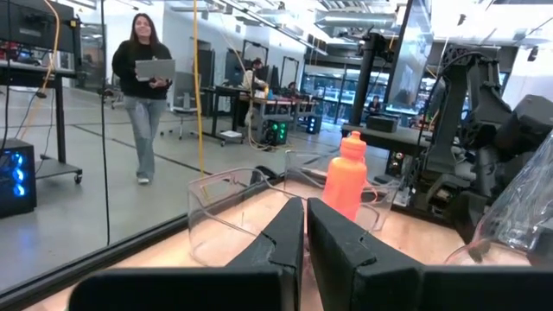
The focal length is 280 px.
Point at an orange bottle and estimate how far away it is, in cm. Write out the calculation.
Pixel: (346, 175)
Opposite edges: (329, 168), (365, 179)
Size in pixels = sqrt((365 - 329)**2 + (179 - 168)**2) = 38 px
Physical size ~ 7.2 cm
Depth = focal length * physical size / size in pixels = 280 * 7.2 / 38 = 53.1 cm
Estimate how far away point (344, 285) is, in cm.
6.8
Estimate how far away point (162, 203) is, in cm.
238.0
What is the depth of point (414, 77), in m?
1.390
